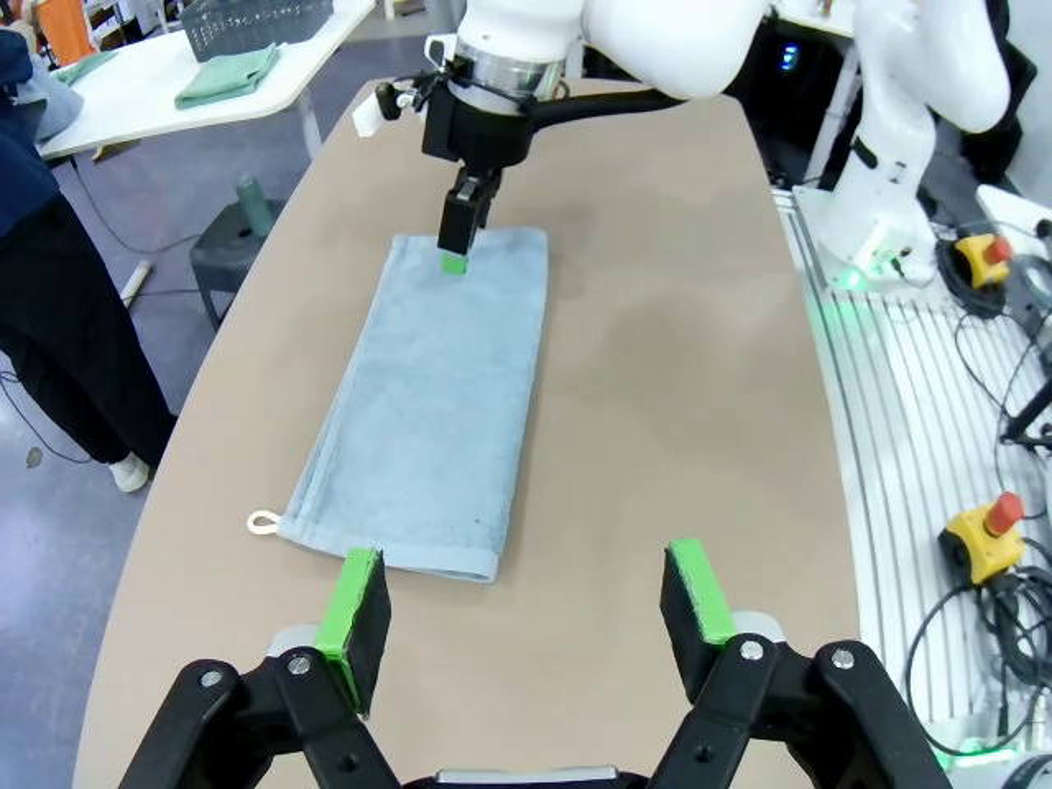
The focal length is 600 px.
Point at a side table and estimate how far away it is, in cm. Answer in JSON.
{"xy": [183, 83], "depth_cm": 95.2}
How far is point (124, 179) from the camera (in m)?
2.291
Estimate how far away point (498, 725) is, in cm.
36.2
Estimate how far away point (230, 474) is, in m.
0.469
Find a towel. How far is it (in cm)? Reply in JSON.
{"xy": [442, 395], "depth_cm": 50.8}
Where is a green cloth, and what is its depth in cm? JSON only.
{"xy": [230, 73], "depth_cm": 88.7}
